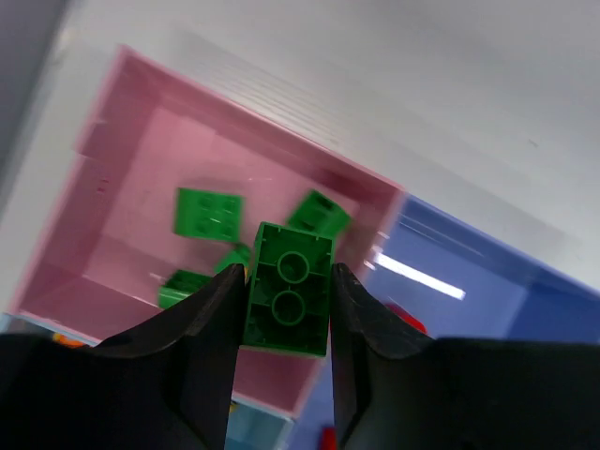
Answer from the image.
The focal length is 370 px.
If x were measured rightward from the left edge, which of the pink container at <161, 133> and the image centre would have the higher x, the object or the centre? The centre
Is a small leftward camera yaw a good way to centre the green lego at <207, 215>? Yes
